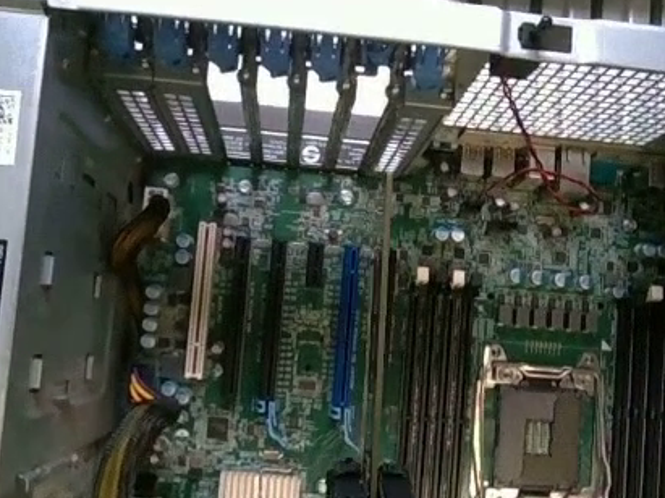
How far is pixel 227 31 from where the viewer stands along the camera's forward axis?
9.77 inches

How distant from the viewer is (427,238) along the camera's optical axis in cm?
37.3

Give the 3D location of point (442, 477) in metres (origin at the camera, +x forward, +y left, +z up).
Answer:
(0.347, -0.061, -0.128)

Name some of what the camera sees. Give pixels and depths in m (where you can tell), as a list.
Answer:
- processor socket [542,435]: 0.358 m
- ram [376,335]

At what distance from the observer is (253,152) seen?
13.92 inches

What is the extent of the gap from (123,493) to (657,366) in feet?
0.989

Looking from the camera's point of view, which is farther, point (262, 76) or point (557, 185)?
point (557, 185)

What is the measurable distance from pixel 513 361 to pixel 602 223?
0.099 m

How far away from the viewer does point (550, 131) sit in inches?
13.43

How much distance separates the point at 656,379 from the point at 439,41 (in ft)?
0.829

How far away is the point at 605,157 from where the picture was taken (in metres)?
0.370

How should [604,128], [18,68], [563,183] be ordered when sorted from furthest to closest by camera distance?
1. [563,183]
2. [604,128]
3. [18,68]

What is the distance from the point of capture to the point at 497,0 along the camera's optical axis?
422 mm

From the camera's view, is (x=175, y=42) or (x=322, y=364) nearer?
(x=175, y=42)

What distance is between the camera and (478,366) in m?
0.362

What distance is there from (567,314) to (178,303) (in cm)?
22.2

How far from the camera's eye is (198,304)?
0.340m

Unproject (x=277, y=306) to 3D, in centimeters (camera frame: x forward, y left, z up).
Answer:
(35.0, 3.0, -3.2)
